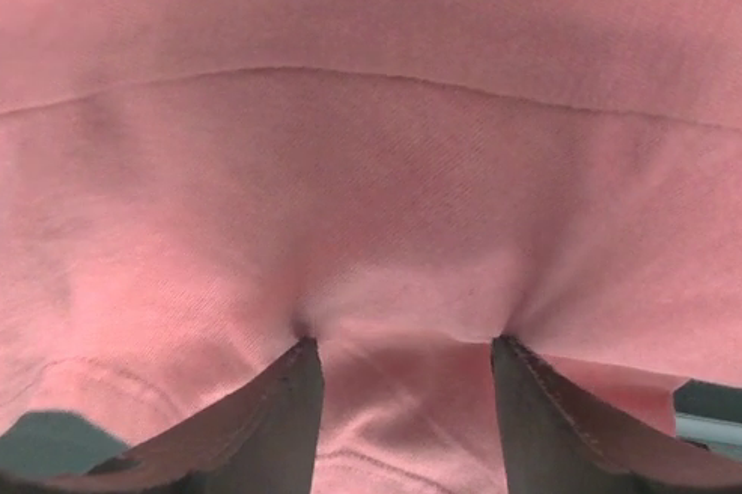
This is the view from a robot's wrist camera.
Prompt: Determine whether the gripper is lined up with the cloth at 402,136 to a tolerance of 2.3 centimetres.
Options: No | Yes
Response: No

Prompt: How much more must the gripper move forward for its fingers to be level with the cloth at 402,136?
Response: 1.2 centimetres

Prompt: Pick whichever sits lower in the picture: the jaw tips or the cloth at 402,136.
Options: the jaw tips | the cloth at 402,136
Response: the jaw tips

